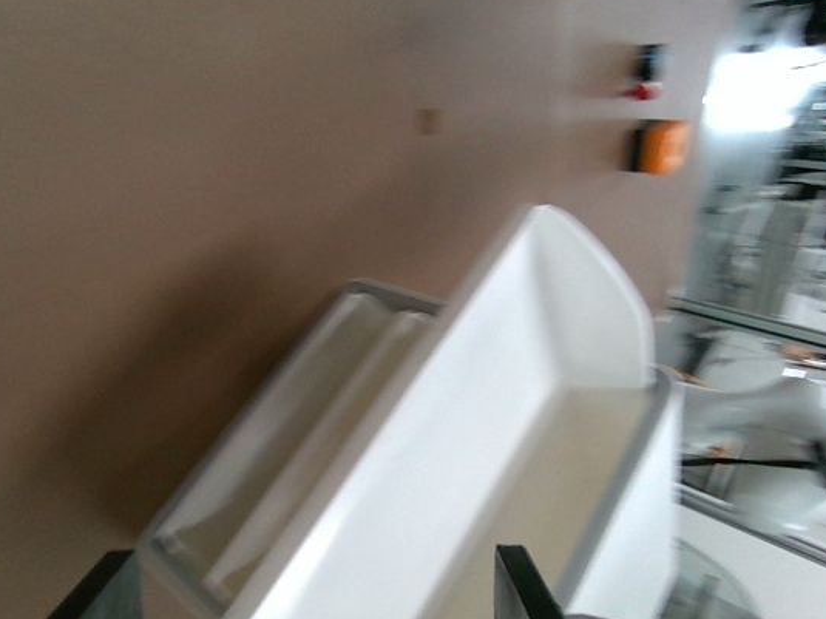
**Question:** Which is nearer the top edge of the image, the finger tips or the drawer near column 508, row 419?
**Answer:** The drawer near column 508, row 419.

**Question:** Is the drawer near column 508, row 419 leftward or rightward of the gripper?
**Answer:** Right.

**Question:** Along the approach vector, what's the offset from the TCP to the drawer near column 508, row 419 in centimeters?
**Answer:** 22.5 cm.

